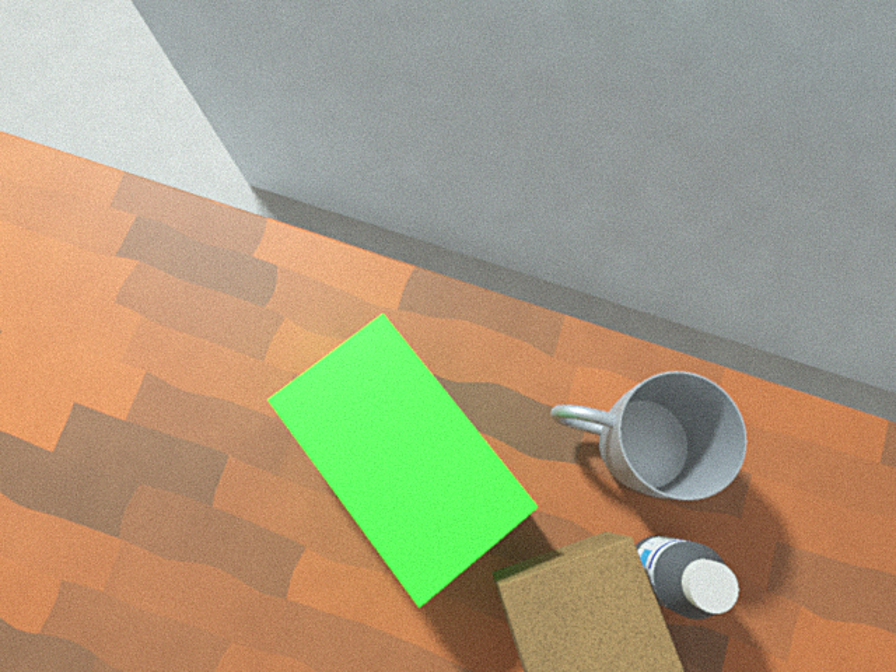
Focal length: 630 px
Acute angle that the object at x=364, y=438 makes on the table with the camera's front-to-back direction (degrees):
39°
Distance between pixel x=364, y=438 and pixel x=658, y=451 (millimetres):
241 mm
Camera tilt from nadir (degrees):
14°
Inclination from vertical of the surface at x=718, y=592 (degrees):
90°
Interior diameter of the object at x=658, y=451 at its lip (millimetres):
84 mm
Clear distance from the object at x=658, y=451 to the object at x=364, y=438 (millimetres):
54 mm
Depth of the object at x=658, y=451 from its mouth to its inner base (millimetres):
87 mm
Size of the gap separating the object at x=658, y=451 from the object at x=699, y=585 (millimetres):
28 mm
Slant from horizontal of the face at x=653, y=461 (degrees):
0°
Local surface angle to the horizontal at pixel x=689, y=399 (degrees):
85°
